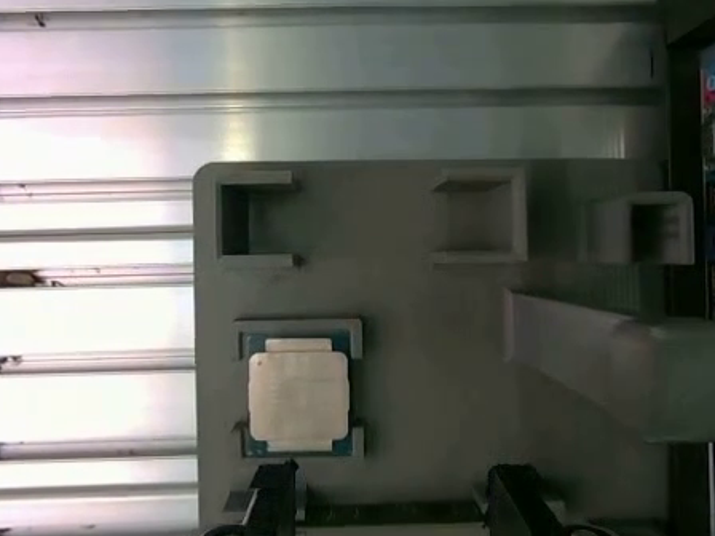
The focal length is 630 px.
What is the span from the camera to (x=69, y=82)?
285mm

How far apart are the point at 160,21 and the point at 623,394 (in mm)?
249

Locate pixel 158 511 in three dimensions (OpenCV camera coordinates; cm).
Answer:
(-9.2, 11.2, 29.4)

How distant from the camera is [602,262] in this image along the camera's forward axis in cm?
26.9

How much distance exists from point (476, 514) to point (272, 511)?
17.8cm

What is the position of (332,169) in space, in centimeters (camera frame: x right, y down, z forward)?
(-1.1, -4.4, 28.5)

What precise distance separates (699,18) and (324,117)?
163mm

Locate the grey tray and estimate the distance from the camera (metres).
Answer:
(438,350), 0.289 metres

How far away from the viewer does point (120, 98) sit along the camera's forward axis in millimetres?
288

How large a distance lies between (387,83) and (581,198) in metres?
0.10

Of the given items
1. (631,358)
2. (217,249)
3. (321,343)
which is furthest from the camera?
(321,343)

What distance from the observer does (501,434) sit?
0.956ft

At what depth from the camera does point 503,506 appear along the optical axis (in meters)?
0.13

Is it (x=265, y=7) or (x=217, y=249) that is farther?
(x=265, y=7)

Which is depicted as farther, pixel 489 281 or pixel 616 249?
pixel 489 281

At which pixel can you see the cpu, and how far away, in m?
[297, 394], 0.273 m

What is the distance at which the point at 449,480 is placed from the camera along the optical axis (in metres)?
0.29

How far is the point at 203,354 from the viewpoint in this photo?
285 mm

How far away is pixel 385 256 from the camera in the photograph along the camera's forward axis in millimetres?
286
